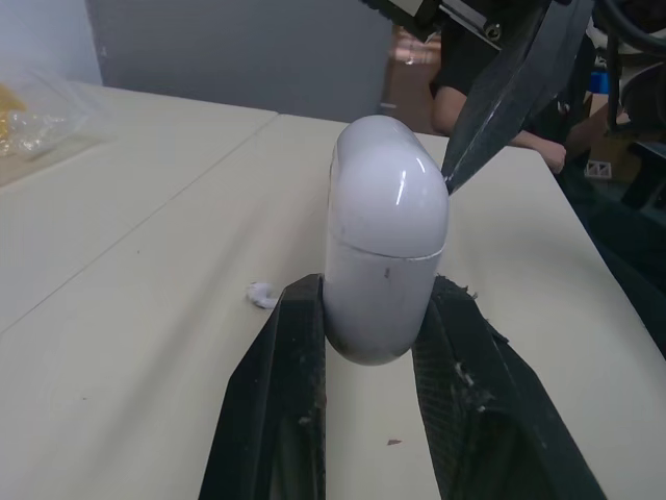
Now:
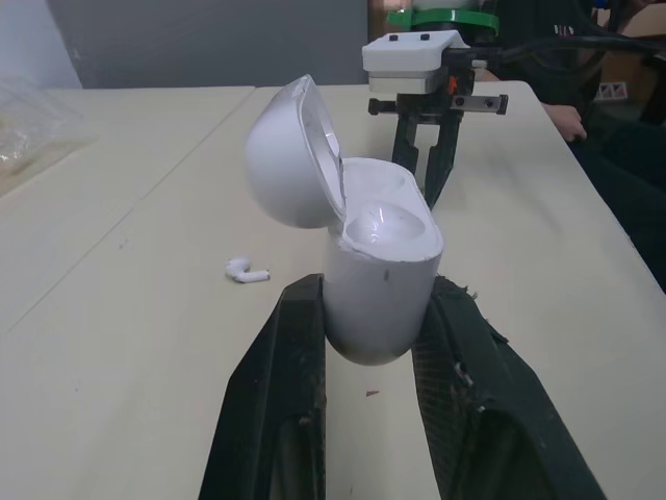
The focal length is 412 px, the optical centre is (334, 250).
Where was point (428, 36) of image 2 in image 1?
moved
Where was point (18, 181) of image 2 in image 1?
[32, 168]
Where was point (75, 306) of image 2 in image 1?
[86, 308]
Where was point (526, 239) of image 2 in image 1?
[539, 304]
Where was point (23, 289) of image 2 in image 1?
[32, 281]
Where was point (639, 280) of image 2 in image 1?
[647, 361]
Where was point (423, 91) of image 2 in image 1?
hidden
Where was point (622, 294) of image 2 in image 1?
[632, 373]
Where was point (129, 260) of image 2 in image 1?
[145, 268]
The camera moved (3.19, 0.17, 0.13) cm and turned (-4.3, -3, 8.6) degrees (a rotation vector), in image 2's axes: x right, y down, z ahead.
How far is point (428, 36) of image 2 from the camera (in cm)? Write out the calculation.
Match in image 1: it moved, so can't triangulate
Depth by eye ≈ 24.4 cm
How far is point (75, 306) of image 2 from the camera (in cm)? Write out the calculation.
Match in image 1: (86, 308)
Lens distortion: small
Corrected for the turn = (86, 308) rotated by (4.3, 3, -8.6) degrees = (125, 309)
Parallax in x = 125 − 75 = 50 px
Pixels from centre = 125 − 334 = -209 px
Depth = (focal length × move right − pixels from centre × move ahead) / parallax = (412 × 3.19 − (-209) × 0.13) / 50 = (1314.28 − (-27.17)) / 50 = 1341.45 / 50 = 26.8 cm
